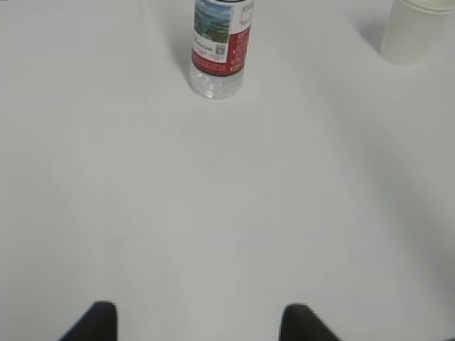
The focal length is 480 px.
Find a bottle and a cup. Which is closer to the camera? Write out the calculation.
Bottle: pixel (220, 42), depth ≈ 48.2 cm
Cup: pixel (416, 20), depth ≈ 55.5 cm
Compare the depths: 48.2 < 55.5
Answer: bottle
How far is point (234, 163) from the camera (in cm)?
48.2
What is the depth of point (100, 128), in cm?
50.4
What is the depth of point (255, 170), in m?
0.476
